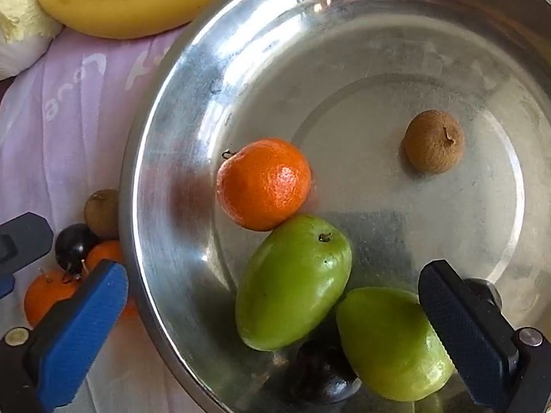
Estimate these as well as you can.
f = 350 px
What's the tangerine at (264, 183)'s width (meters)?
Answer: 0.037 m
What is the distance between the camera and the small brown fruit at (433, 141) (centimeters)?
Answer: 12.4 cm
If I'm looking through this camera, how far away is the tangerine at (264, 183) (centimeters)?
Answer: 12.6 cm
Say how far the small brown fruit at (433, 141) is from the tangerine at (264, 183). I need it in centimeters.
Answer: 6.6 cm
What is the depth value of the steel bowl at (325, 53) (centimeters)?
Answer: 16.6 cm
